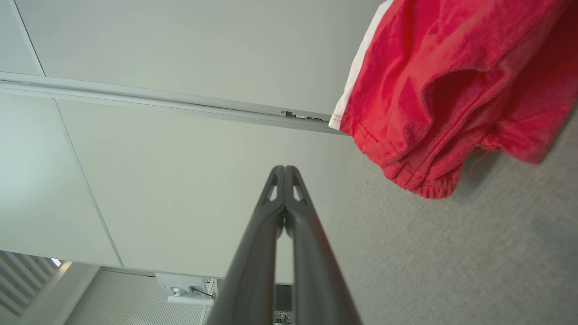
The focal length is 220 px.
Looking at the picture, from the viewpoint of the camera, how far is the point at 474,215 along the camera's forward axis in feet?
0.50

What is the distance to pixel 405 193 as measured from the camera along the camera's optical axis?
0.23 metres

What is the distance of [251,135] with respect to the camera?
757 mm

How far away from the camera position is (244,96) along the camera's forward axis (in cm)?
68.5

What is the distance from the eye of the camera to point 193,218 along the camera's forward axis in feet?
3.28

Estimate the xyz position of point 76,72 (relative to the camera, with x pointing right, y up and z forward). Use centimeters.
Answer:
(-64.2, 26.7, 64.7)

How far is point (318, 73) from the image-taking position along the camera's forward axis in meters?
0.64

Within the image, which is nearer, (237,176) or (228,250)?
(237,176)

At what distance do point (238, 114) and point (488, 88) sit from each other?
2.220 ft

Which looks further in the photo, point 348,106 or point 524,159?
point 348,106

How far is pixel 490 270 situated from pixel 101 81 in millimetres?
932

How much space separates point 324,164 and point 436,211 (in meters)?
0.64

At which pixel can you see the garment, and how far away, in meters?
(456, 85), 0.113 meters

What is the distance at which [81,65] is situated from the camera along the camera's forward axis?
636mm

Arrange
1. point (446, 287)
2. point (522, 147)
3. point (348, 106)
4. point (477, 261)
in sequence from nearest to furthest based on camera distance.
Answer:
point (522, 147), point (477, 261), point (446, 287), point (348, 106)

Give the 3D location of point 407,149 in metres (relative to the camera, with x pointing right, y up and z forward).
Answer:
(0.073, 0.007, 0.133)

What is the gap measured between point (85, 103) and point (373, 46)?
89.3 centimetres

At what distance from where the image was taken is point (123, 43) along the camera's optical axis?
603 mm
